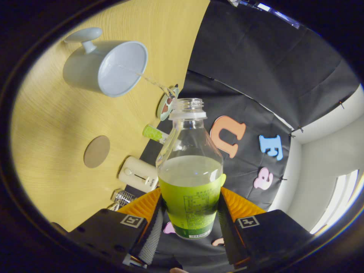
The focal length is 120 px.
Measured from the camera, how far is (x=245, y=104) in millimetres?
904

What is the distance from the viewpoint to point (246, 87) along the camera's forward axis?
83.6 centimetres

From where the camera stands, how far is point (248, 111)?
902mm

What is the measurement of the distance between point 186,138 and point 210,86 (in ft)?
3.028

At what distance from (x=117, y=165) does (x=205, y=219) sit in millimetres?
455

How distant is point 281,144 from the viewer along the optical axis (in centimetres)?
95.2

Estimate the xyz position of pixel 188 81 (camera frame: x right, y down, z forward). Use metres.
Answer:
(0.036, -0.477, 0.848)

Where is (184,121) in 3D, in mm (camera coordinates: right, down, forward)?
(2, -15, 103)

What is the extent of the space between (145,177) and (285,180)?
148.2cm

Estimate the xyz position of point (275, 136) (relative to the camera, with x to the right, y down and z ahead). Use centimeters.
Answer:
(91.5, -0.3, 94.5)

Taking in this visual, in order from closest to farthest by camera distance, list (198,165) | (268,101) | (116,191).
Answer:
(198,165), (116,191), (268,101)

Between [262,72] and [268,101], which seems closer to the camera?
[262,72]

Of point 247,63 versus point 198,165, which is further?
point 247,63

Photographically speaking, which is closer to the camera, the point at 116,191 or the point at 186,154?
the point at 186,154

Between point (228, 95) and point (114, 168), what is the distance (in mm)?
947

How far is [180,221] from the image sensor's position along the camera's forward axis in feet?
0.335

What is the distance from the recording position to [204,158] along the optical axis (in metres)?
0.095

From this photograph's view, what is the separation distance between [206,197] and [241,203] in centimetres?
3.7

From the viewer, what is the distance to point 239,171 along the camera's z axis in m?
0.823

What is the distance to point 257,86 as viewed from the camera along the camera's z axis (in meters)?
0.778

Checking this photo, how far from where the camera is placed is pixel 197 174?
0.293 feet

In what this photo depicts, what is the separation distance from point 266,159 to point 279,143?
0.942ft

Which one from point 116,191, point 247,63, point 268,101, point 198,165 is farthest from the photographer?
point 268,101
